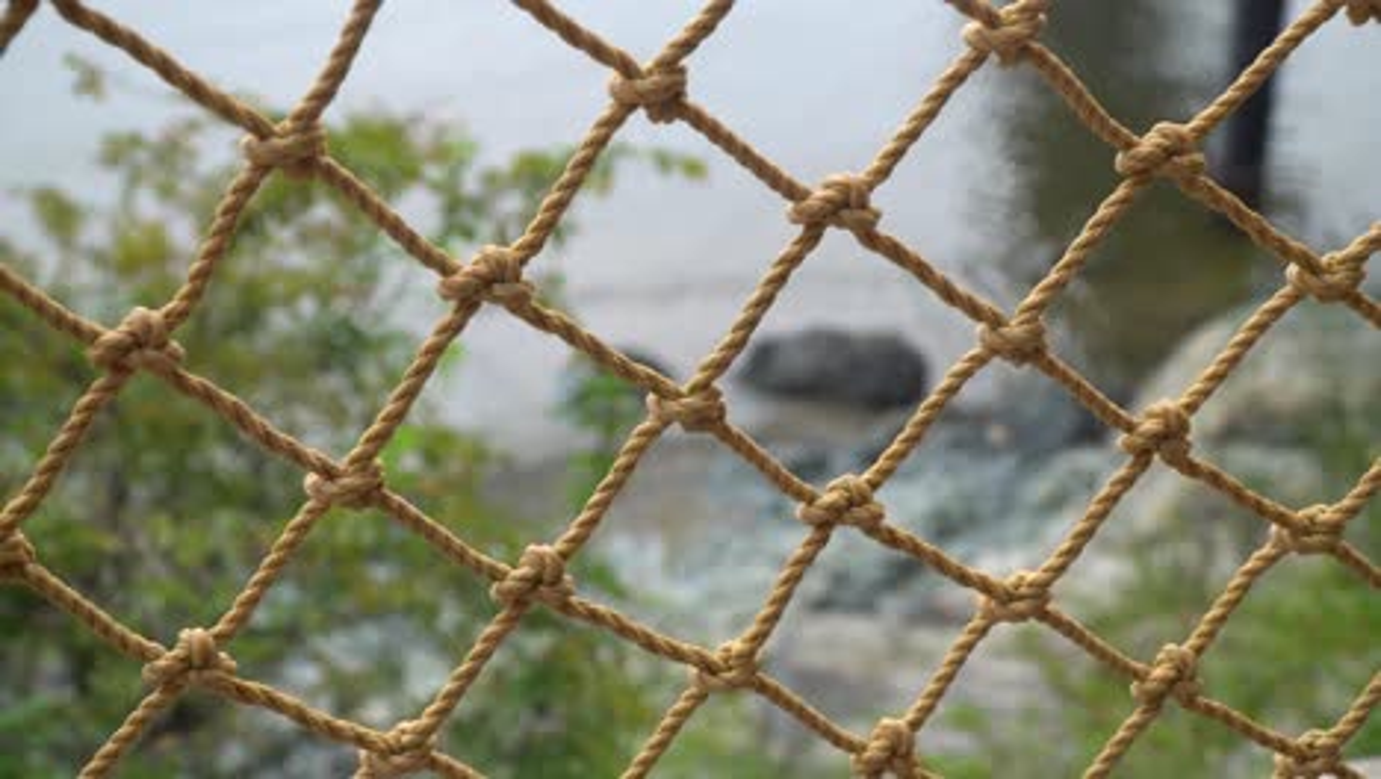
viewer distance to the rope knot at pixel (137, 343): 1.22 metres
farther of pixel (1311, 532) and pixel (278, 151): pixel (1311, 532)
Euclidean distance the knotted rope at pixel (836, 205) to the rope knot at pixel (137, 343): 0.34 metres
